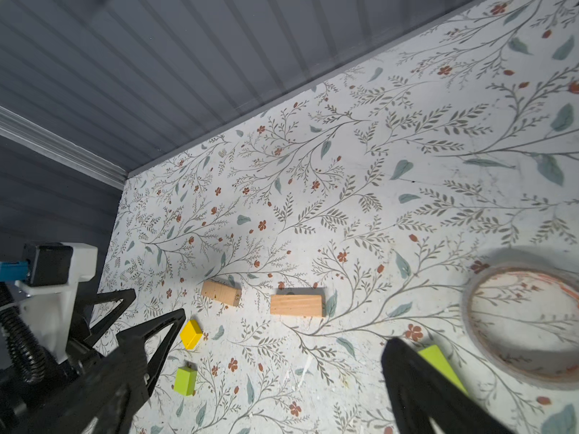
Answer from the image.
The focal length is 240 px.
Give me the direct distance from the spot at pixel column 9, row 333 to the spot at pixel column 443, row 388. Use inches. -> about 10.6 inches
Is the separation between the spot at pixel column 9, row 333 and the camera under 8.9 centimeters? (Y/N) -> N
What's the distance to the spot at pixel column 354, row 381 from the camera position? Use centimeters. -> about 28.4 centimeters
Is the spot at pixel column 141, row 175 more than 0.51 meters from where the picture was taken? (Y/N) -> Y
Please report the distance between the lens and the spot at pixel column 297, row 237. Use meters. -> about 0.374 meters
